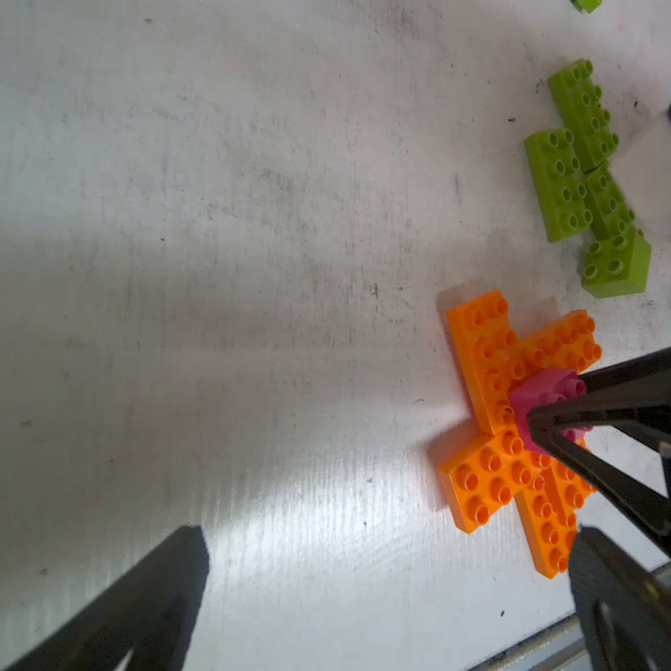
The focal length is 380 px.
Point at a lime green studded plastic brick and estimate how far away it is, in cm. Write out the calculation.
Position in the image: (620, 257)
Endpoints: (612, 237), (621, 295)
Span in pixels = √((621 - 612)² + (295 - 237)²) = 59 px
Actual span ≈ 3.6 cm
Depth = focal length · actual span / span in pixels = 380 · 3.6 / 59 = 23.2 cm
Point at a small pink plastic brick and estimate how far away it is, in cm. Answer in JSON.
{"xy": [556, 385], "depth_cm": 18.4}
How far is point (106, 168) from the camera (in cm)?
13.1
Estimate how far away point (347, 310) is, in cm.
17.1
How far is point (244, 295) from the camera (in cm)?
15.0
